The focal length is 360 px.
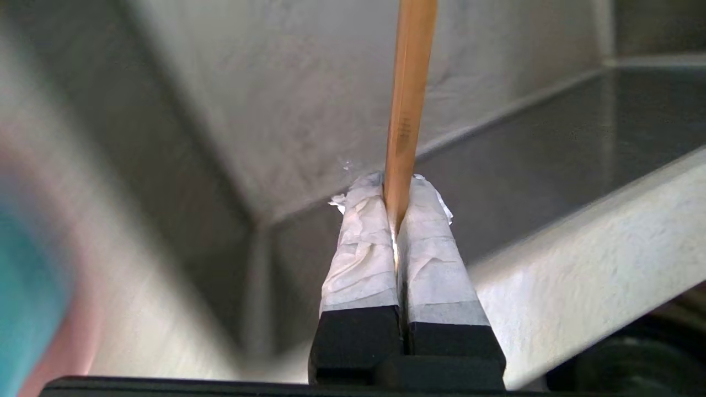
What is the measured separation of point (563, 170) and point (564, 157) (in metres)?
0.023

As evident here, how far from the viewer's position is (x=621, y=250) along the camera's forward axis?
24.6cm

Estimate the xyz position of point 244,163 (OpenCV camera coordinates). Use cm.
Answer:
(-12.1, -4.3, 37.6)

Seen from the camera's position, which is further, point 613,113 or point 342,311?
point 613,113

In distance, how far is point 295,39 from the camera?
0.354 meters

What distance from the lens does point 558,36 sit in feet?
1.403

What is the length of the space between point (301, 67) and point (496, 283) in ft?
0.908

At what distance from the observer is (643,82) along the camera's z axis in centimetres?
37.1

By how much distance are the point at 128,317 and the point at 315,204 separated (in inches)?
9.45

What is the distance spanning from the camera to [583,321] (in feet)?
0.837

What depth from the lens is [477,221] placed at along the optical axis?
0.277m

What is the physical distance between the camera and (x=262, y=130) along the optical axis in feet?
1.218

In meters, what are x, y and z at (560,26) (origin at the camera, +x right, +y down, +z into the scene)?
(0.243, -0.213, 0.427)

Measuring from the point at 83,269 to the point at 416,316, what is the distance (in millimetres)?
162

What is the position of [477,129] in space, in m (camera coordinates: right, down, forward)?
(0.140, -0.087, 0.418)

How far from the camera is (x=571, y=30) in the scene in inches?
16.92

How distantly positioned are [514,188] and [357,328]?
0.256 m

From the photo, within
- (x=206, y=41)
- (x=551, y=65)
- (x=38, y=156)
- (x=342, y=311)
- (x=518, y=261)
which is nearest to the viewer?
(x=342, y=311)

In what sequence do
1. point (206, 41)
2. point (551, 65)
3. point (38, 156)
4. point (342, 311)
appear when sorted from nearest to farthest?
1. point (342, 311)
2. point (38, 156)
3. point (206, 41)
4. point (551, 65)

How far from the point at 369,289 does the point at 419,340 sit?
17 millimetres

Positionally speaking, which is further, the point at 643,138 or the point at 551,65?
the point at 551,65

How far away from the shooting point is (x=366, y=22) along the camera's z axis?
1.208 ft

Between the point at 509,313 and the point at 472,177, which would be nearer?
the point at 509,313
